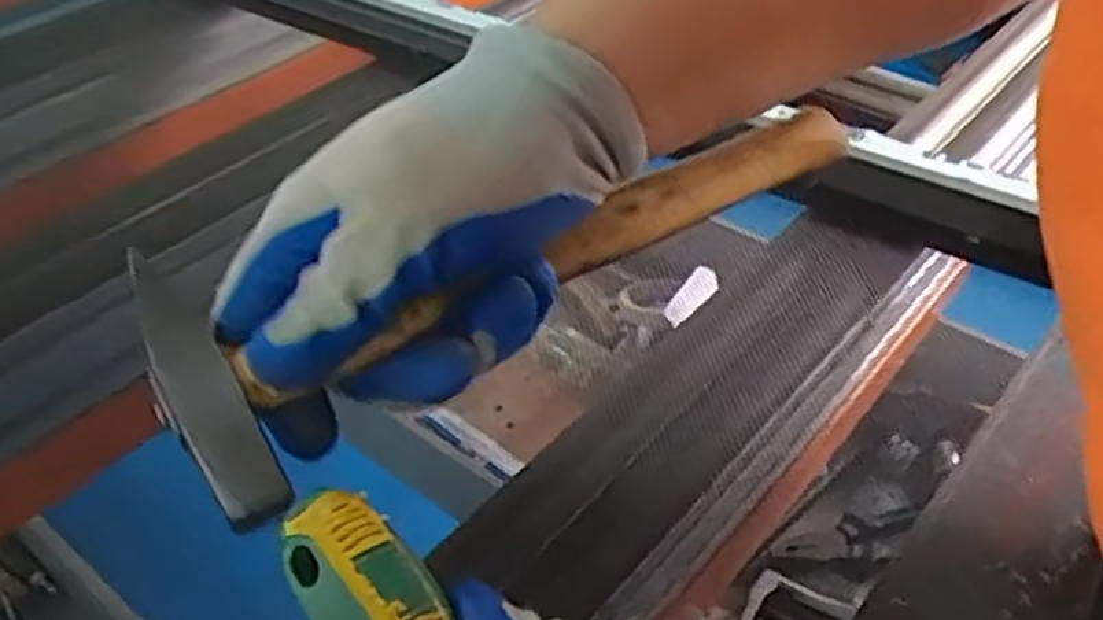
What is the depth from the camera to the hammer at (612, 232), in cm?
31.2
